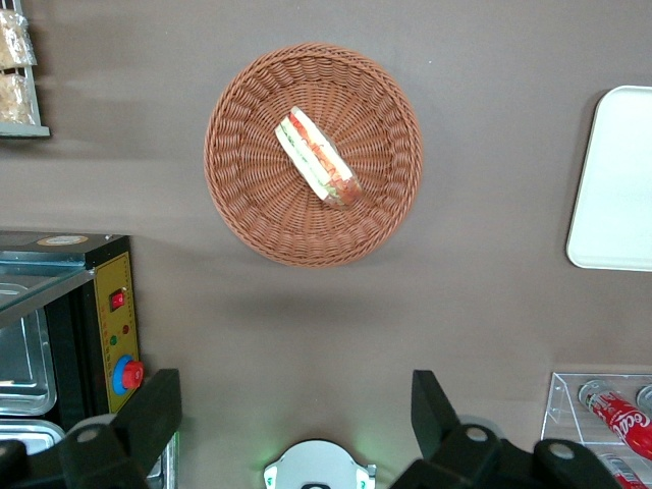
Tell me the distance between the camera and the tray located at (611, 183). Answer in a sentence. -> The camera is separated from the tray located at (611, 183) by 58.4 centimeters.
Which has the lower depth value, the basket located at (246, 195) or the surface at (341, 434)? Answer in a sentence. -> Of the basket located at (246, 195) and the surface at (341, 434), the one in front from the camera's view is the basket located at (246, 195).
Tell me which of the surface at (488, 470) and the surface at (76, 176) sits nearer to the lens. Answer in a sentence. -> When the surface at (488, 470) and the surface at (76, 176) are compared by distance to the camera, the closer is the surface at (488, 470).
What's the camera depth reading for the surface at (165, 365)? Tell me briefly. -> The camera depth at the surface at (165, 365) is 66.4 centimeters.
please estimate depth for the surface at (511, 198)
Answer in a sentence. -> The range from the camera to the surface at (511, 198) is 59.3 centimeters.
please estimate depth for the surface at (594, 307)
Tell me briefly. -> The surface at (594, 307) sits 63.4 centimeters from the camera.
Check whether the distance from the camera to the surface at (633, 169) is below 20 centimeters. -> No
